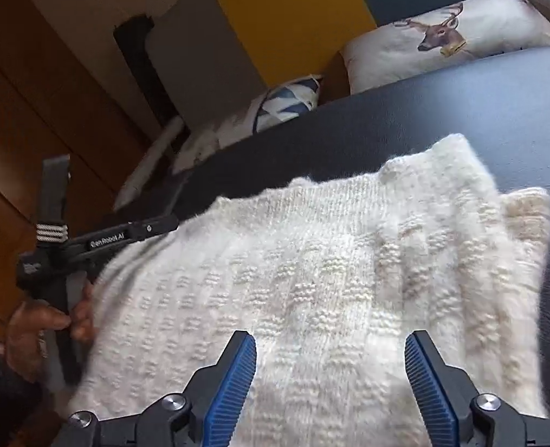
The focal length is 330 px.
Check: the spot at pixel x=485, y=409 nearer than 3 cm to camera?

No.

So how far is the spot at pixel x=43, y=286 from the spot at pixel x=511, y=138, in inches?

Roughly 17.5 in.

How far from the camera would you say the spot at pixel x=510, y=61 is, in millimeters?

Roughly 267 mm.

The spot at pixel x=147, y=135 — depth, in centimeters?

Roughly 145.9 cm.

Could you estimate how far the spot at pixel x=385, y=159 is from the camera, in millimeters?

Roughly 275 mm.

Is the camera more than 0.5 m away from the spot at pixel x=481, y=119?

No.

